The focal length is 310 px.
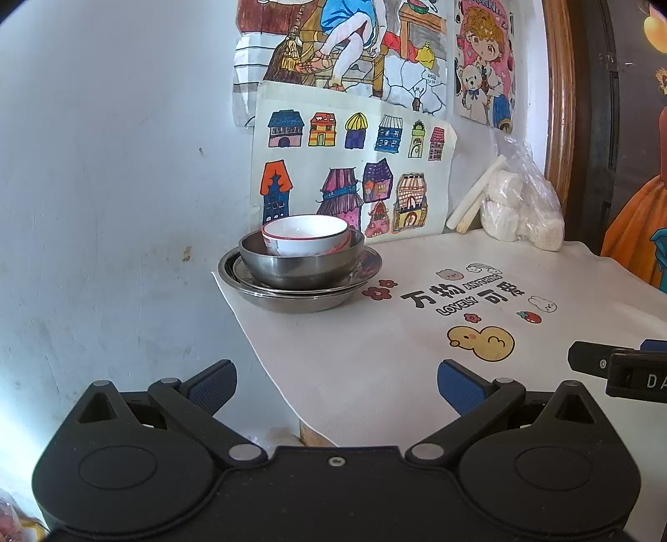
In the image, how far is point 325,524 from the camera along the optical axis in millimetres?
41

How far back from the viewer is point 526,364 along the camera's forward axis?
23.3cm

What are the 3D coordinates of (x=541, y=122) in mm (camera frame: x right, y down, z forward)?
(537, -431, 600)

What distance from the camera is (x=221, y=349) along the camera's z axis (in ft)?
1.380

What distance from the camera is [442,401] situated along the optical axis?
0.198 metres

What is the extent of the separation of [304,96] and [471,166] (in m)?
0.391

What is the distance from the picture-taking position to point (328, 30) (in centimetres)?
31.3

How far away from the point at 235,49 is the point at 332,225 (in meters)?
0.248

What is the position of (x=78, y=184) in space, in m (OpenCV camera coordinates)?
(-0.283, -0.112, 0.240)

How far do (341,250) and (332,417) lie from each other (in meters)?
0.153

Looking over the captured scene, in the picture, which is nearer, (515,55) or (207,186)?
(207,186)

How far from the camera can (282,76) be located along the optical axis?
0.317 metres

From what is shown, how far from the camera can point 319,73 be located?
1.114 feet

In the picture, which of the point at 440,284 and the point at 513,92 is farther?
the point at 513,92

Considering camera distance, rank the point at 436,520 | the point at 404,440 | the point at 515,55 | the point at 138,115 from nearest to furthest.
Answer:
the point at 436,520, the point at 404,440, the point at 138,115, the point at 515,55

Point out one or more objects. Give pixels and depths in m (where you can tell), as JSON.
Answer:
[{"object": "white bowl", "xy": [307, 234]}, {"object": "steel bowl", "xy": [300, 261], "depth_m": 0.269}, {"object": "bench", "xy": [375, 375], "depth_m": 0.223}]

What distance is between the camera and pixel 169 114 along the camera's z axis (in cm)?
26.9

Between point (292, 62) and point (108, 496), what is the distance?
0.425 metres
